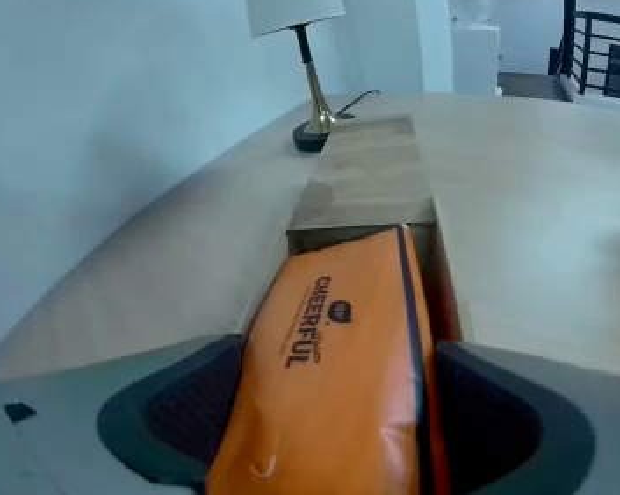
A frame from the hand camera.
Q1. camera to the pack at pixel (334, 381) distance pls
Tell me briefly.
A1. 8.0 cm or so.

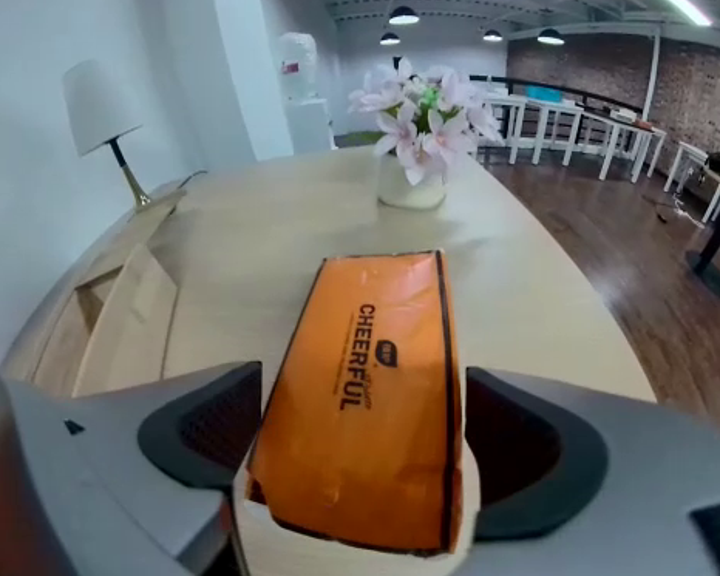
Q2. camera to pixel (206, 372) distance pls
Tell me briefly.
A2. 7.5 cm or so.

